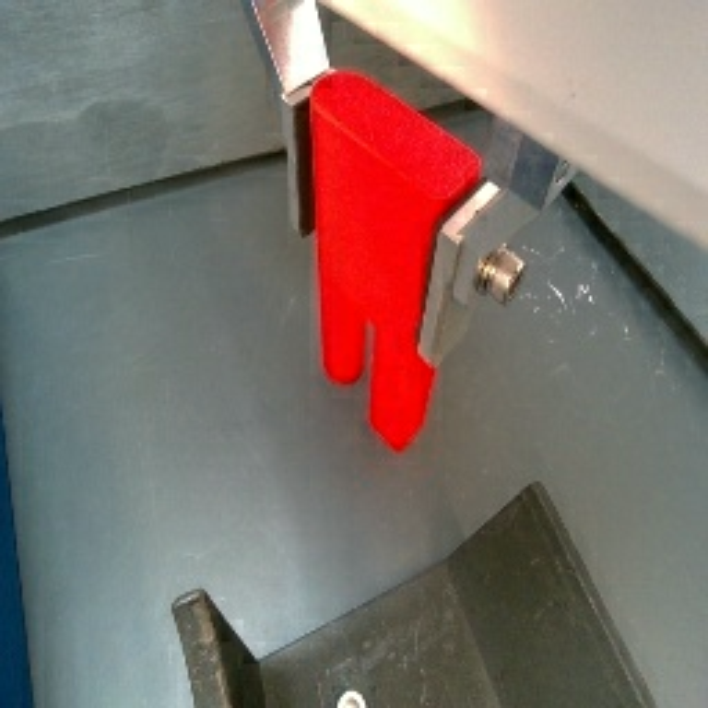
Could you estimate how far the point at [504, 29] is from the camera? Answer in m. The depth is 0.070 m.
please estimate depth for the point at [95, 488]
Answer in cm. 17.7 cm from the camera.
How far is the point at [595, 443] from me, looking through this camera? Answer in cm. I'd say 18.8 cm.
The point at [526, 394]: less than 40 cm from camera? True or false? true
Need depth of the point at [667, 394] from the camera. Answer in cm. Estimated at 19.9 cm.
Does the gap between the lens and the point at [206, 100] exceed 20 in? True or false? false
